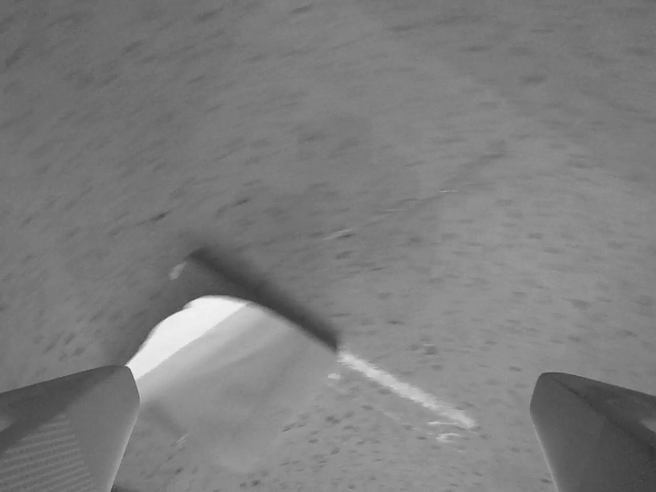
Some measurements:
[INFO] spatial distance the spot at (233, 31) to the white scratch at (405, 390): 169 mm
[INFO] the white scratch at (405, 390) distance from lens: 185 mm
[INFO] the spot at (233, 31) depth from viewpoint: 150 mm
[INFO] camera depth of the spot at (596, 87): 152 mm
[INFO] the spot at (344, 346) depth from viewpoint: 181 mm
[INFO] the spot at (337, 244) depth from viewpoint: 170 mm
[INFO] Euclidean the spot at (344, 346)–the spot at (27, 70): 173 mm
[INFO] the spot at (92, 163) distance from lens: 164 mm
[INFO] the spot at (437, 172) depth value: 162 mm
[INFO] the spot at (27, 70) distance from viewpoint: 155 mm
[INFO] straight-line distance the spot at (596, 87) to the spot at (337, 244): 118 mm
